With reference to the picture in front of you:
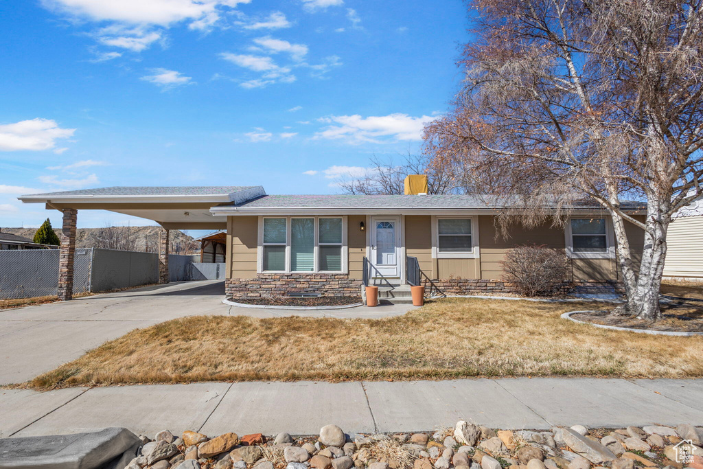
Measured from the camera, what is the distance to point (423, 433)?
3287mm

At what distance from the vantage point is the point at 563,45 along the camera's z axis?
825 cm

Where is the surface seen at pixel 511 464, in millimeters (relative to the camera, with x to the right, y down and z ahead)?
(1182, 1696, 2883)

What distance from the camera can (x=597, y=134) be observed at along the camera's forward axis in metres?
6.39

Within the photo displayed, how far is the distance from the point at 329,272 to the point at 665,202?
750cm

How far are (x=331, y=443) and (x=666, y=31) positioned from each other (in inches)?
313

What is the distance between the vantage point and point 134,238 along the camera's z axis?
32969mm

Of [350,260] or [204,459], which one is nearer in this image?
[204,459]

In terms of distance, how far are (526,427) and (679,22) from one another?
742 centimetres

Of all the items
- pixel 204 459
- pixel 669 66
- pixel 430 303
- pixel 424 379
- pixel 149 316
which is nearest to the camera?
pixel 204 459

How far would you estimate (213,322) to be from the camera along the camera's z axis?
6.93 metres

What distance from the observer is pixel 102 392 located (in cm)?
419

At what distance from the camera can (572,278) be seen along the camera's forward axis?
10781 mm

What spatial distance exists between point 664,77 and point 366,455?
24.2 ft

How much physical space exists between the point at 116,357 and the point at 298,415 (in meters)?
3.00

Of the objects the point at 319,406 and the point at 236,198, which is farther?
the point at 236,198

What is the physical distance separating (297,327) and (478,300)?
5084 millimetres

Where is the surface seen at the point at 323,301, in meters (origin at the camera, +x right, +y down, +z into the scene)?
(-0.69, 1.65, 9.71)

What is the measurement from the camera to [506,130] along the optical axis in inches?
329

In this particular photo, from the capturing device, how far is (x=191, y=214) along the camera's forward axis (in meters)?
13.6

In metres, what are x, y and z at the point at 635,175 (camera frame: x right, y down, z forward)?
(5.04, -1.05, 6.95)

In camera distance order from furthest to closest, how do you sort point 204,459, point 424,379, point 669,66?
point 669,66
point 424,379
point 204,459
